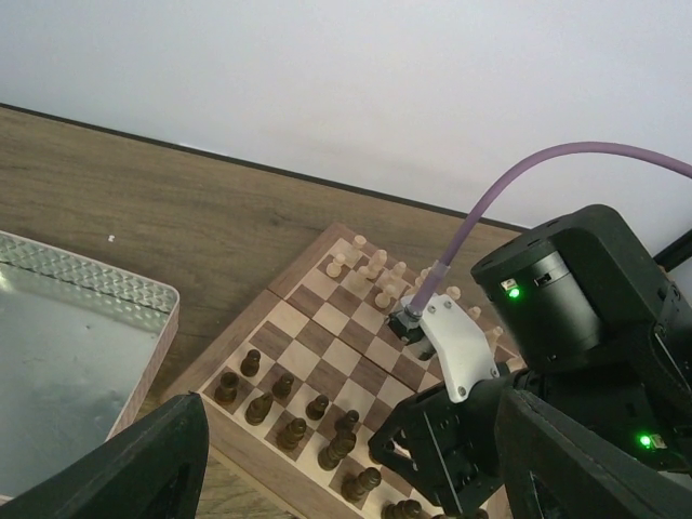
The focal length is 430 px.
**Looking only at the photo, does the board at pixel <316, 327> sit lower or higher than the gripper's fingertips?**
The board at pixel <316, 327> is higher in the photo.

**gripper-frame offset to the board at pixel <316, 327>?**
It's 3.4 cm left, 15.7 cm down and 27.5 cm forward in the gripper's frame.

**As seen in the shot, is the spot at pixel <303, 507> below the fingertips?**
Yep.

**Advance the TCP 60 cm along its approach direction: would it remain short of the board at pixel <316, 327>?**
nope

